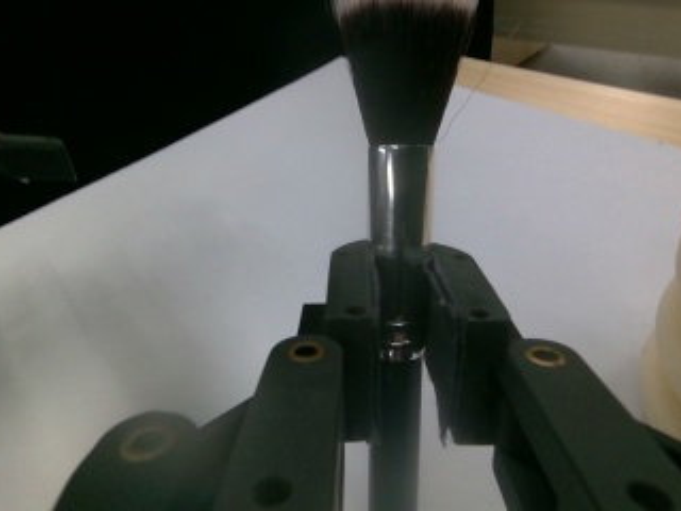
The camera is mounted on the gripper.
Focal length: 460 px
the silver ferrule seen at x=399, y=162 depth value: 8 centimetres.
